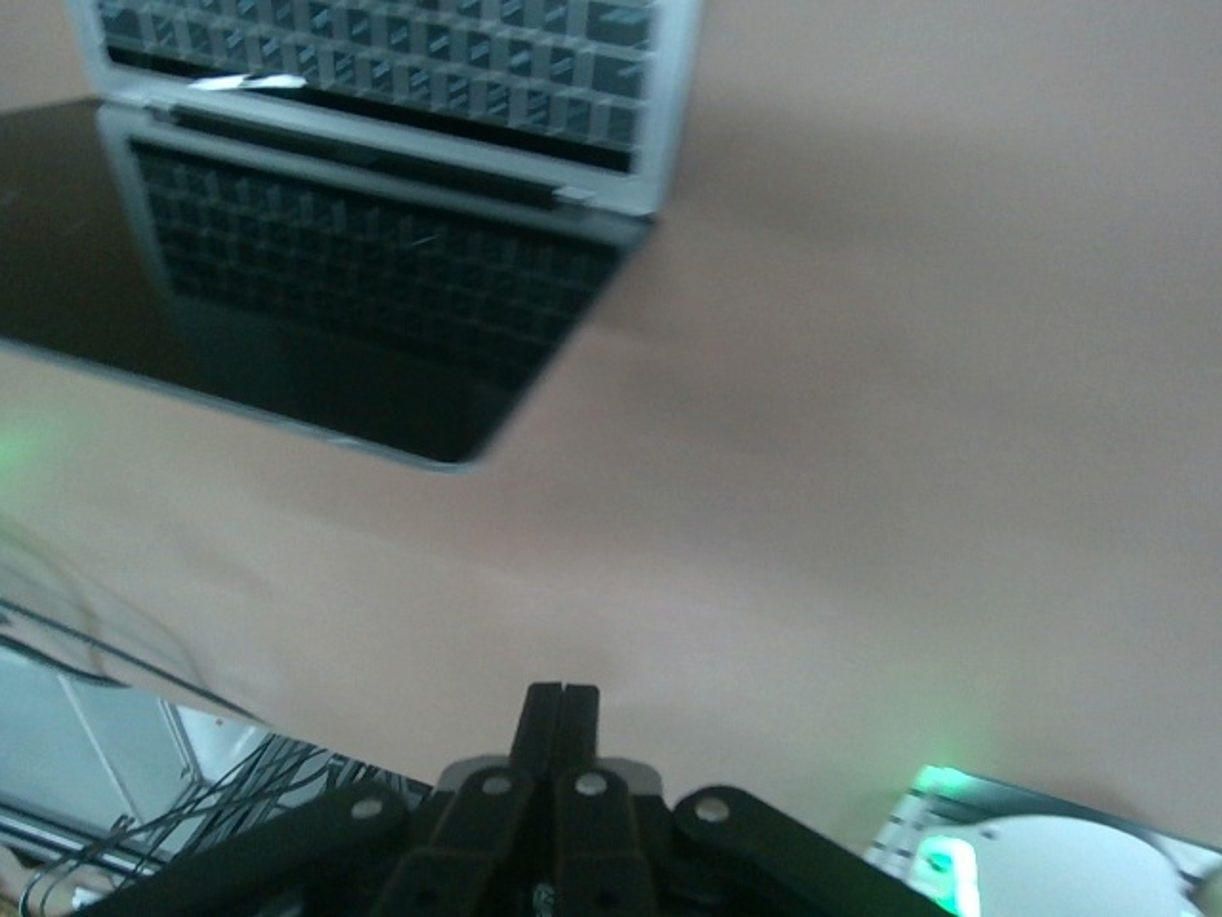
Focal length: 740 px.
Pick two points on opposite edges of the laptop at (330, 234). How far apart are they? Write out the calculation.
Actual size ≈ 20.0 cm
Edge pixels: (132, 234), (646, 234)
Apparent size = 646 - 132 = 514 px
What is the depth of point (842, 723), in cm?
49.8
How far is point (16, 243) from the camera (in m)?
0.244
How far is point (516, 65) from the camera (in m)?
0.313
